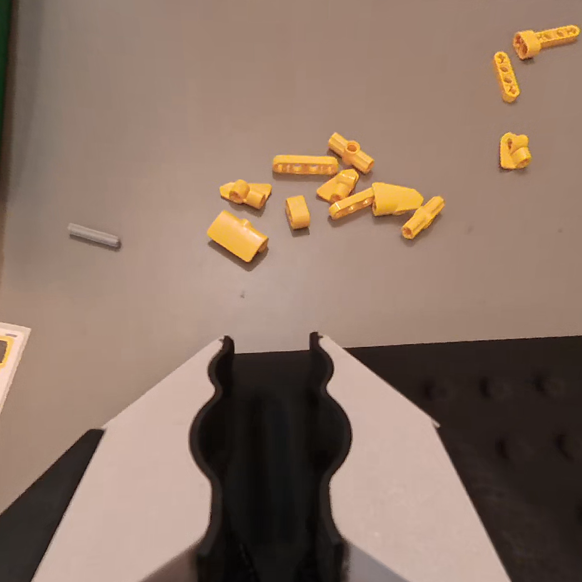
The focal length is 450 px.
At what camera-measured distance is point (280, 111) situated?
25.3cm

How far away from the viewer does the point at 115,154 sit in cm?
23.1

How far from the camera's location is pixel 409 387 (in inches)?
6.39

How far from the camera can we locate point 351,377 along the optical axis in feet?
0.359

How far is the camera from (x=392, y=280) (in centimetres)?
20.9

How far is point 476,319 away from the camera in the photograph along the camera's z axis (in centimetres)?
20.3

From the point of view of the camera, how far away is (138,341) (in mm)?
185

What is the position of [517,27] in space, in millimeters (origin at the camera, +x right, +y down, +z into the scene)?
(128, -144, 297)

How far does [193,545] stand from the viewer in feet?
0.205

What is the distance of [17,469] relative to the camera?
0.156 metres

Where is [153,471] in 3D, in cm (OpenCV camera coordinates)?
(-2.6, 3.4, 7.7)
